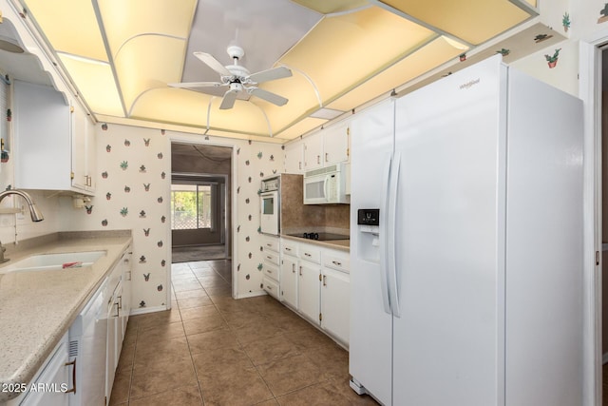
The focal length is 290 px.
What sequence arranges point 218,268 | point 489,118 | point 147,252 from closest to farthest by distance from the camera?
point 489,118 < point 147,252 < point 218,268

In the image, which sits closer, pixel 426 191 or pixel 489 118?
pixel 489 118

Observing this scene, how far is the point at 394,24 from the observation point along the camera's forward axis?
2004mm

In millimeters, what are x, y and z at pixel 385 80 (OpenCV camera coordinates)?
(696, -1051, 2477)

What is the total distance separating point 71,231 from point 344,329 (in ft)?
10.4

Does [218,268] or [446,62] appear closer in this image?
[446,62]

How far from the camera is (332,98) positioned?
2.95 meters

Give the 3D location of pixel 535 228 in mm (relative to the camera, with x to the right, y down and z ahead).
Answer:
(1070, 119, 1336)

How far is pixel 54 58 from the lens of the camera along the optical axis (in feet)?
6.22

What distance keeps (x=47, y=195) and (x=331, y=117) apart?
301cm

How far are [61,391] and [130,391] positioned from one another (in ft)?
4.56

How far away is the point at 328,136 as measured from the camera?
3473 mm

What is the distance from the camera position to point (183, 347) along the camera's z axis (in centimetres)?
270

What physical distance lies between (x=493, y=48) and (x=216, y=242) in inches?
368

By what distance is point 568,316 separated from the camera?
4.93 feet

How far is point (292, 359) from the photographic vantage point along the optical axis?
2.47m

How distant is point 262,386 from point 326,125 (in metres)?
2.84

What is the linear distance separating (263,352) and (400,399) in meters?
1.35

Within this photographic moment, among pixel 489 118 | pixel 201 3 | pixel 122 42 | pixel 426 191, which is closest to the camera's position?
pixel 489 118

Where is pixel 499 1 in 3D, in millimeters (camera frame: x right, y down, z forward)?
(979, -1010, 1448)

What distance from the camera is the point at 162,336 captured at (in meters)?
2.94

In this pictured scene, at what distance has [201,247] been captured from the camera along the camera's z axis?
30.4ft

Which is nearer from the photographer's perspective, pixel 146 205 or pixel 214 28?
pixel 214 28
